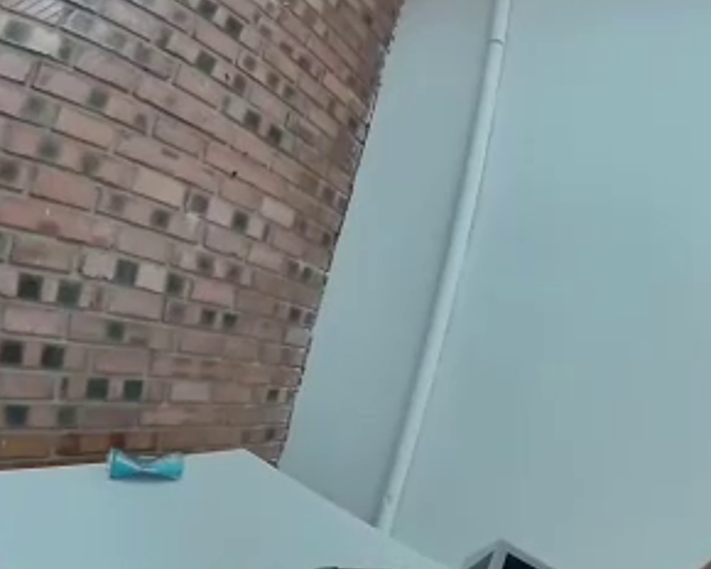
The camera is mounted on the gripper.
Please report the distance between the lens and pixel (373, 354). Measure in mm. Reply in plain English.
Depth: 978 mm.

Please report the distance between the lens and pixel (248, 285). Measure in mm. Reply in plain English.
Depth: 925 mm.

Please report the distance between the lens and pixel (258, 273). Measure in mm. Reply in plain English.
Depth: 947 mm.

Please report the distance between the lens and pixel (131, 526). Measure in mm. Reply in plain English.
Depth: 410 mm.

